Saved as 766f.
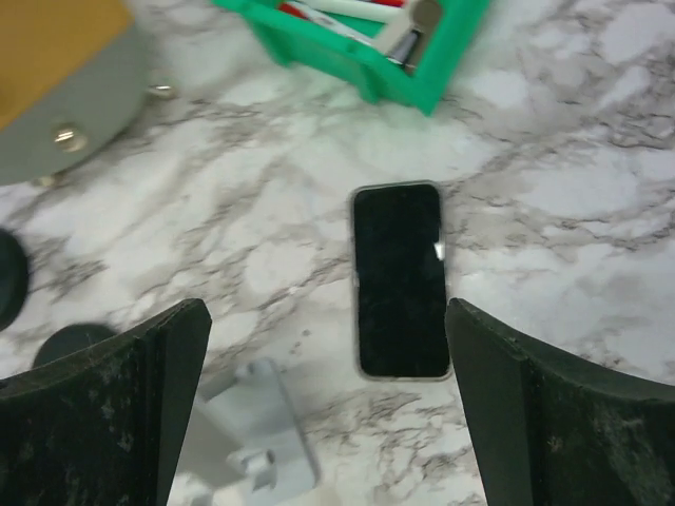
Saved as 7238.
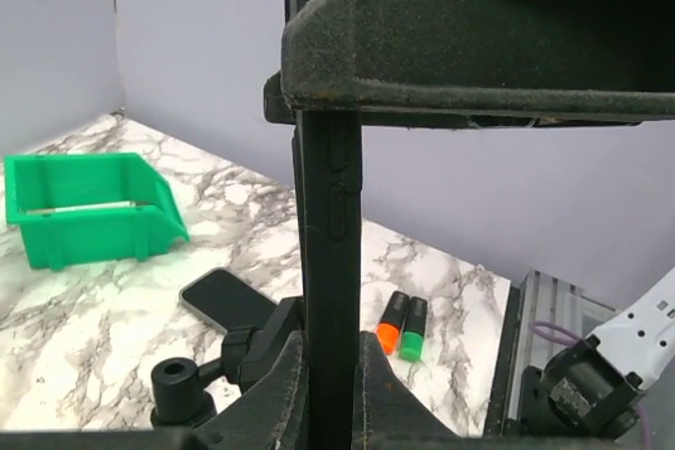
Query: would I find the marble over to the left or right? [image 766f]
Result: left
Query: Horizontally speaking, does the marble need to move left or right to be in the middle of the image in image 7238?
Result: right
